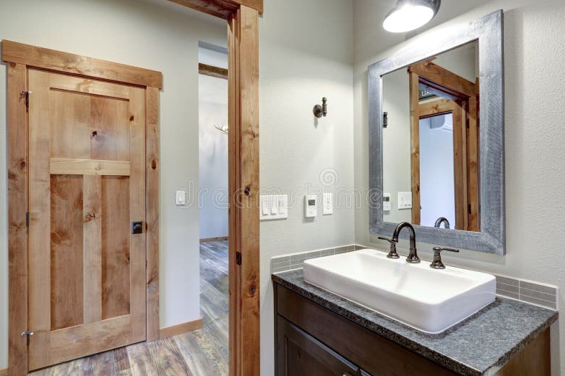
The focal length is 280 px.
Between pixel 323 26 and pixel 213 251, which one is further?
pixel 213 251

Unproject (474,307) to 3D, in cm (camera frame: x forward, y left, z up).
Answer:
(93, -63, -39)

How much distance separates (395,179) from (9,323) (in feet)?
8.42

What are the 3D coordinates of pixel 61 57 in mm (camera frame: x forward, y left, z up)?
(1962, 1515, 895)

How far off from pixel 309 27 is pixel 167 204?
66.9 inches

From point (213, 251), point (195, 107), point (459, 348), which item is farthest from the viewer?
point (213, 251)

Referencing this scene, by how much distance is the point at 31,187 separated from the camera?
1.91m

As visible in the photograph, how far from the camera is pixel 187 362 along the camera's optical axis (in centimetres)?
205

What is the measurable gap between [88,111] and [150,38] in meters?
0.77

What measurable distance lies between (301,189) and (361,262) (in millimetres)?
478

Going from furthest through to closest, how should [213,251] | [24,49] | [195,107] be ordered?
[213,251] > [195,107] > [24,49]

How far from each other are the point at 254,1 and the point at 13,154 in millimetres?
1794

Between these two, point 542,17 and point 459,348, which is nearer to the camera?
point 459,348

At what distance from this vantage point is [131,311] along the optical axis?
88.1 inches

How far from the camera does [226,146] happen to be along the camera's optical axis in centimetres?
634

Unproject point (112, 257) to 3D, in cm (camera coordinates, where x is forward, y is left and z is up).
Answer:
(217, 129, -53)

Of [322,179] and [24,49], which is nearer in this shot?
[322,179]

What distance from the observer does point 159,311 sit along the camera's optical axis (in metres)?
2.33

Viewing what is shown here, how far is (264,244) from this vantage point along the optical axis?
54.4 inches

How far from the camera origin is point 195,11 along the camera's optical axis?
243 cm

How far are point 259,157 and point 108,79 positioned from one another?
1.54m

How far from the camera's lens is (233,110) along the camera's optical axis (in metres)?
1.36

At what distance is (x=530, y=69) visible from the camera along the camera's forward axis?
101 centimetres
